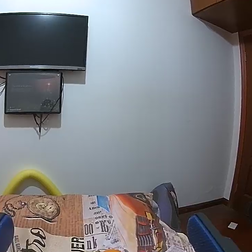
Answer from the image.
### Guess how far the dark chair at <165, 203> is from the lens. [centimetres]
The depth is 160.5 centimetres.

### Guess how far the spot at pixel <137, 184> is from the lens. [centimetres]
The depth is 175.8 centimetres.

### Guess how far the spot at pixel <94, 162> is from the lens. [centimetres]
The depth is 159.1 centimetres.

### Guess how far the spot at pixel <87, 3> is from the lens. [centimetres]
The depth is 148.8 centimetres.

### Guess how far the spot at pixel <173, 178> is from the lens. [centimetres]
The depth is 191.6 centimetres.

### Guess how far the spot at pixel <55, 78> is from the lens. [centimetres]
The depth is 136.1 centimetres.

